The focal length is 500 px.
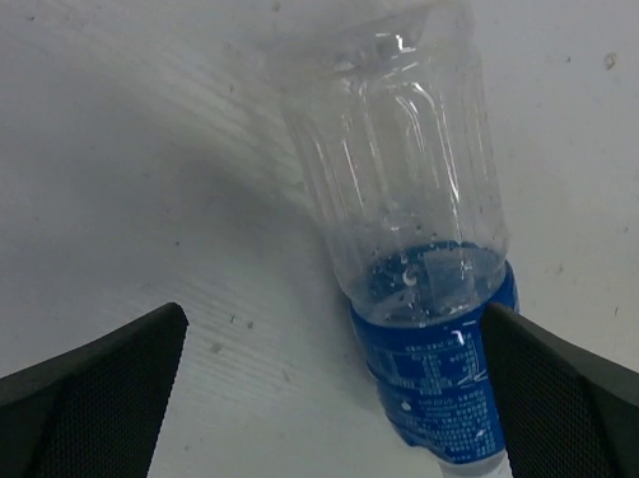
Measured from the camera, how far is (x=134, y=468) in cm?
12.1

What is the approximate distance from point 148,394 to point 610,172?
239mm

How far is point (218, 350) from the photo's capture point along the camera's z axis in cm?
19.9

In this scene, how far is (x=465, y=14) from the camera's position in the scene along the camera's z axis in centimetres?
19.9

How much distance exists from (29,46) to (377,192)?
12.7 cm

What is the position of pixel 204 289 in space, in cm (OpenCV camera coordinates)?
(-4.3, 1.9, 19.1)

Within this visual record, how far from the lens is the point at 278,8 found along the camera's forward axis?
6.92 inches

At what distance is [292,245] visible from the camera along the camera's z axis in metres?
0.198

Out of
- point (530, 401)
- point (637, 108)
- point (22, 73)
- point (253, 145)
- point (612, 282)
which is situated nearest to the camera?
point (530, 401)

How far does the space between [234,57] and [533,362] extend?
137mm

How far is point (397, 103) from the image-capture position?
19.9 cm

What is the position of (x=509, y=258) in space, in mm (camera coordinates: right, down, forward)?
(94, 10, 238)

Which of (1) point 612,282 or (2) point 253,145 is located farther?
(1) point 612,282

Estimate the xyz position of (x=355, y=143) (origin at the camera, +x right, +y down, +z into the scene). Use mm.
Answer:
(15, -38, 197)

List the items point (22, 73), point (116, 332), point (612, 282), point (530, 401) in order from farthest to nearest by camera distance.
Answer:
point (612, 282) → point (22, 73) → point (116, 332) → point (530, 401)

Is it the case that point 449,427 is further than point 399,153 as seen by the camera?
No

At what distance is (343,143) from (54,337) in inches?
4.96

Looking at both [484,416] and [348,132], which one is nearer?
[484,416]

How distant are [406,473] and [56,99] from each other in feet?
0.742

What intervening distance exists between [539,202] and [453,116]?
2.62 inches

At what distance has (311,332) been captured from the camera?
21.1 cm

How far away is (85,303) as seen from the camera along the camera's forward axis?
0.178m

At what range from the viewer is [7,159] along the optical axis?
0.160 m
